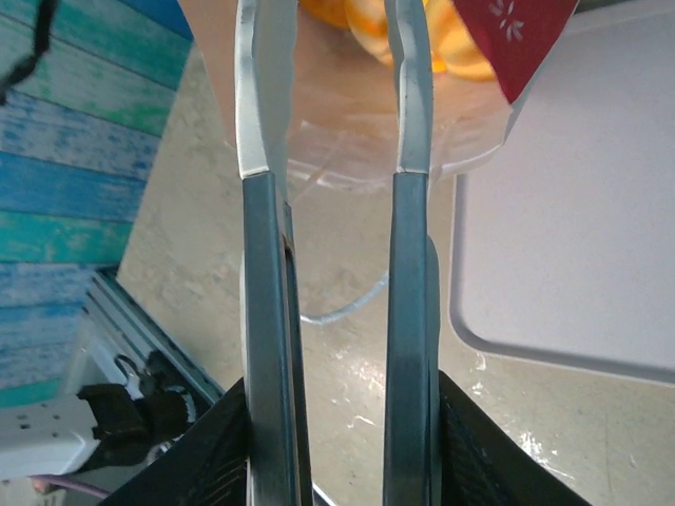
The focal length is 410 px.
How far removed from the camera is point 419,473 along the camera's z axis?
0.077 meters

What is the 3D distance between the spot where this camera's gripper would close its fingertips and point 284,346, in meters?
0.024

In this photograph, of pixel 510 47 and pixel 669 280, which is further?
pixel 669 280

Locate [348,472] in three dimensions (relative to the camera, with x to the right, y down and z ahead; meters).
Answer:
(0.011, 0.226, 0.417)

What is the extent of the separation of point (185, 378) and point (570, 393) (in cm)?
46.4

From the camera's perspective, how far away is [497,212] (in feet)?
1.142

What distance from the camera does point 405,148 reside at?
91 mm

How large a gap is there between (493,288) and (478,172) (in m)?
0.101

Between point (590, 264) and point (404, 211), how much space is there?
28.3 centimetres

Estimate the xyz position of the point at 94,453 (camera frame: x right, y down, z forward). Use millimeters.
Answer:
(-253, 211, 424)

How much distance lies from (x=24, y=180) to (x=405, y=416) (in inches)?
26.88

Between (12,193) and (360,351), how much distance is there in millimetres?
531

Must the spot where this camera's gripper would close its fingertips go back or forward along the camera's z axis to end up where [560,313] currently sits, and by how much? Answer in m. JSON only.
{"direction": "forward", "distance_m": 0.222}

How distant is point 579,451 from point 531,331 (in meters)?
0.094

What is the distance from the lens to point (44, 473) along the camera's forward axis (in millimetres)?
390

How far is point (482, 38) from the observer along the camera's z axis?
0.167 meters

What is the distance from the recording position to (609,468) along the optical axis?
0.298m

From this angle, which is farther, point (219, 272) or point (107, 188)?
point (107, 188)

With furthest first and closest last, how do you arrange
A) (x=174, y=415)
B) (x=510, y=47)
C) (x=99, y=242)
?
(x=99, y=242)
(x=174, y=415)
(x=510, y=47)

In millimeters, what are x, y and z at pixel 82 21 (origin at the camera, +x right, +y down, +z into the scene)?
(-337, -303, 540)

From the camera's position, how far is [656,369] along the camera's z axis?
0.284m

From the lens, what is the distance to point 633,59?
11.85 inches

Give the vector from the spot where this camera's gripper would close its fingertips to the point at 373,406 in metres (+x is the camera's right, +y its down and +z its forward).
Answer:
(0.034, 0.121, 0.311)

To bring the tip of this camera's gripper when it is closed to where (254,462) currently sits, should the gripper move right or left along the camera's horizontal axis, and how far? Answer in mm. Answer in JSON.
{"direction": "left", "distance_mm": 17}

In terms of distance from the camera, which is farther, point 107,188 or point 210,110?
point 107,188

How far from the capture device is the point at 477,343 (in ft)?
1.149

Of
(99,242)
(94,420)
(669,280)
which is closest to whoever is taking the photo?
(669,280)
